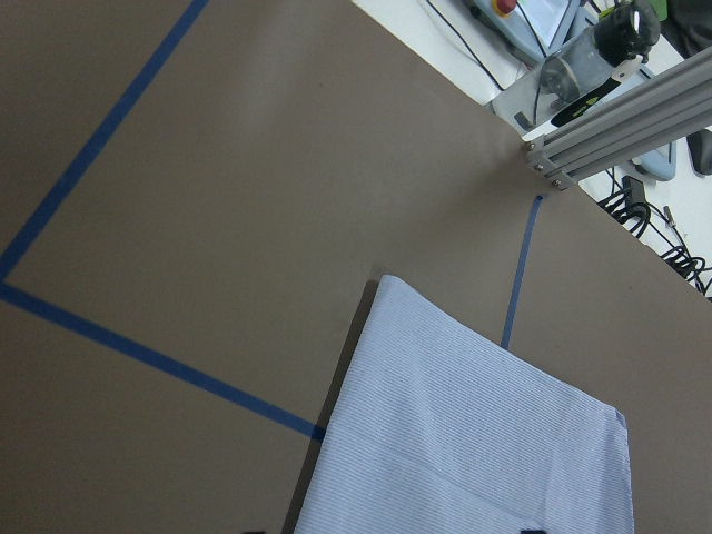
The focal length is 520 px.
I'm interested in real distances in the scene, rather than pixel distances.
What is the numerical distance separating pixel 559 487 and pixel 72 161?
1.655 ft

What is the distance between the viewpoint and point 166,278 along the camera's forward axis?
0.360 metres

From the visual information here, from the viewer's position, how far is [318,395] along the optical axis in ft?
1.309

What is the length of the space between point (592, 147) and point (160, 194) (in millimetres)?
435

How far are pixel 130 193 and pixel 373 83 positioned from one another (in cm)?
26.2

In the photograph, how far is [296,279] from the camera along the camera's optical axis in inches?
16.24

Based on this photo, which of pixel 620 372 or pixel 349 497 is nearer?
pixel 349 497

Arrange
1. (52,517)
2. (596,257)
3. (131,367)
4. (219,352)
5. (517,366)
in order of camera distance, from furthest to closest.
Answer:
(596,257)
(517,366)
(219,352)
(131,367)
(52,517)

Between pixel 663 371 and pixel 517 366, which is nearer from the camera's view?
pixel 517 366

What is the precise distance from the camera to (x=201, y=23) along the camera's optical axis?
1.391ft

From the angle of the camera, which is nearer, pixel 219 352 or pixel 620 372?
pixel 219 352

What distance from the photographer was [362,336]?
427 millimetres

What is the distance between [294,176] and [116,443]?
0.785 feet

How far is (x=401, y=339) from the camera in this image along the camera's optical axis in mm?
446

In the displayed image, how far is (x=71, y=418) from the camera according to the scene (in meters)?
0.311

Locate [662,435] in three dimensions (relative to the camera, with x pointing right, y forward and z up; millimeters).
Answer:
(367, 618, -198)

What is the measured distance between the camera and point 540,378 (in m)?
0.523

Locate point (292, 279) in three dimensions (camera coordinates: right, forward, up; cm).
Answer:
(-5.1, 41.1, -0.8)

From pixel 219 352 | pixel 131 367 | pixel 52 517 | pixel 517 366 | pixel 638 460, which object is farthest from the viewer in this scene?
pixel 638 460

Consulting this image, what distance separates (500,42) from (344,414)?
67.0 centimetres

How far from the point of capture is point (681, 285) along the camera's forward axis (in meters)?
0.725

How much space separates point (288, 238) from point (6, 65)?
0.730 feet

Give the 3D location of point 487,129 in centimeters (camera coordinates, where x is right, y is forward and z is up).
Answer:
(14.8, 58.3, 15.8)
